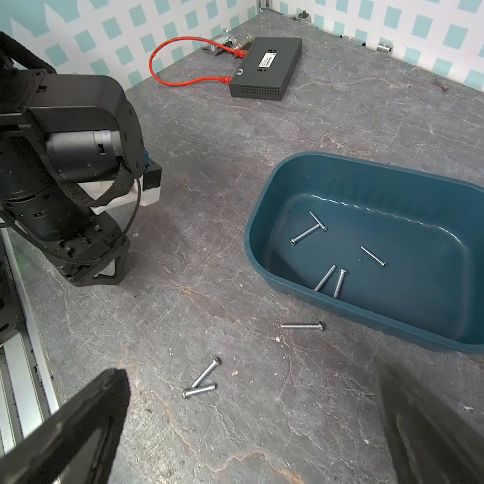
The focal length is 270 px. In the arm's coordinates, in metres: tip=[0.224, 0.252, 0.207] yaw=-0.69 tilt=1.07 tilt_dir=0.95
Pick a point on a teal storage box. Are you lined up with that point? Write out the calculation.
Teal storage box: at (444, 298)
Spot straight below the gripper: (277, 417)
Error right in the image ≈ 0.182 m
Error up in the image ≈ 0.101 m
Image right, in the arm's axes = (cos(yaw), sin(yaw)) = (cos(-0.69), sin(-0.69)) = (0.771, -0.637)
Image up, in the arm's axes = (-sin(yaw), cos(yaw)) = (0.637, 0.771)
Move = error right · image right + error up · image up = 0.182 · (0.771, -0.637) + 0.101 · (0.637, 0.771) = (0.205, -0.038) m
New position = tip + move = (0.224, 0.252) + (0.205, -0.038) = (0.429, 0.214) m
Length of the move = √(0.205² + (-0.038)²) = 0.208 m
Lined up (within 0.02 m)? 0.208 ≥ 0.02, so no
